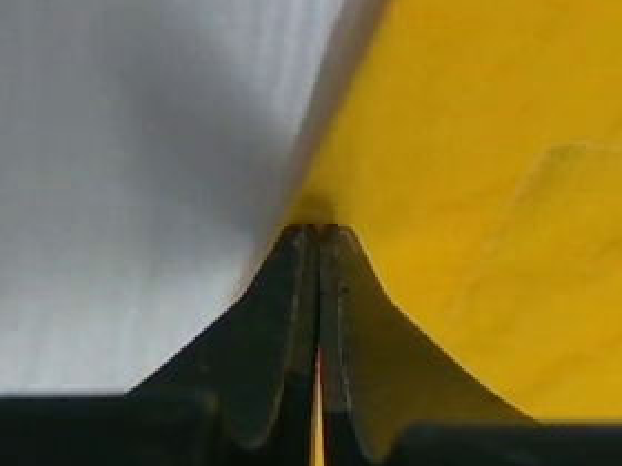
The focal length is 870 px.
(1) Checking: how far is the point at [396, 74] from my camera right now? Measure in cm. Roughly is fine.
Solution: The point at [396, 74] appears at a camera distance of 13 centimetres.
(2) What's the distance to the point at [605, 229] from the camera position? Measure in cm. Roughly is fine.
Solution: The point at [605, 229] sits 17 centimetres from the camera.
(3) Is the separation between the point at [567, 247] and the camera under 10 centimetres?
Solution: no
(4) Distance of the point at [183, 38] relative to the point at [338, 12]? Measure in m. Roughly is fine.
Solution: A string stretched from the point at [338, 12] to the point at [183, 38] would measure 0.02 metres.
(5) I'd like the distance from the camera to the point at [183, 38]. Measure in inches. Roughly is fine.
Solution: Measured from the camera, the point at [183, 38] is 5 inches away.
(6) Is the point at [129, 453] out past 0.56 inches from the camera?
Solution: yes
